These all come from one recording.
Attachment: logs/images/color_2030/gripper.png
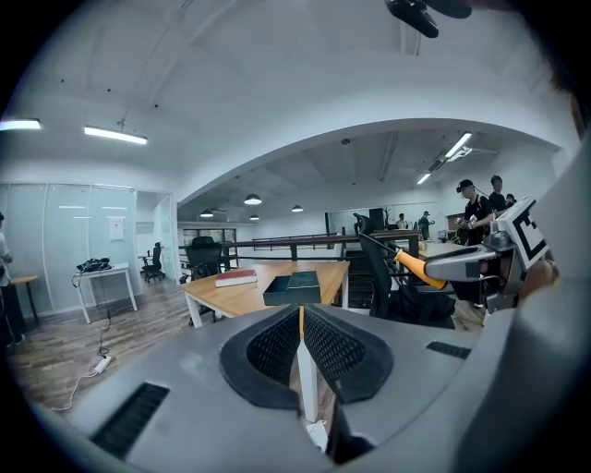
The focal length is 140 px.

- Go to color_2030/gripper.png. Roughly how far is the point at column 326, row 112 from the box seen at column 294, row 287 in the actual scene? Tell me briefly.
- 1.87 m or so.
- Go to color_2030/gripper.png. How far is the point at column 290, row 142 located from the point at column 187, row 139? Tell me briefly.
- About 2.95 m, straight-line.
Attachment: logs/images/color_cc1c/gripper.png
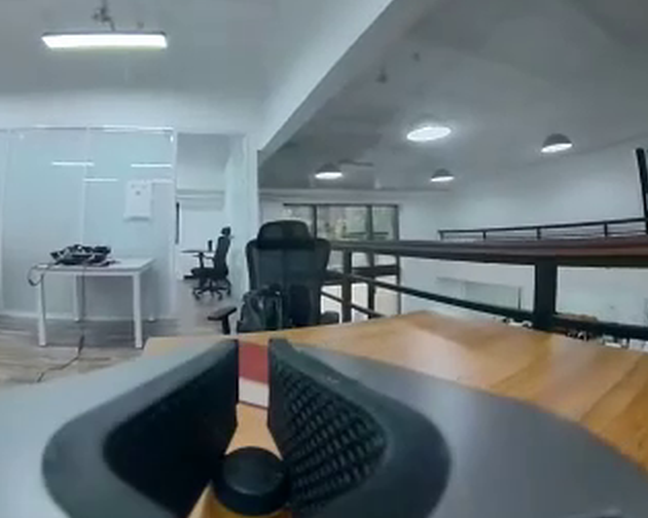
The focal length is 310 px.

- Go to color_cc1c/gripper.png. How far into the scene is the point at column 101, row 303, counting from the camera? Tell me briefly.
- Somewhere near 3.07 m.
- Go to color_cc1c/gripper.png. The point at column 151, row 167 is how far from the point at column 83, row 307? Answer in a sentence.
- My estimate is 1.88 m.
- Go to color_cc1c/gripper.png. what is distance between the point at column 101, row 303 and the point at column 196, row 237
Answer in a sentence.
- It's about 2.24 m.
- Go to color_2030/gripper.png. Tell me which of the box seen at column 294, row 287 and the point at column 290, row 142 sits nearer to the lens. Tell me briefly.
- Looks like the box seen at column 294, row 287.
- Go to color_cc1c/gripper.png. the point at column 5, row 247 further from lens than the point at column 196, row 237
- no
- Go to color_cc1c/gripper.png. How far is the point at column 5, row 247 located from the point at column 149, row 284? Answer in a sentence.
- My estimate is 1.88 m.
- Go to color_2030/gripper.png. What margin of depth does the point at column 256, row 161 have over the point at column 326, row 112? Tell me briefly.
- Something like 0.52 m.
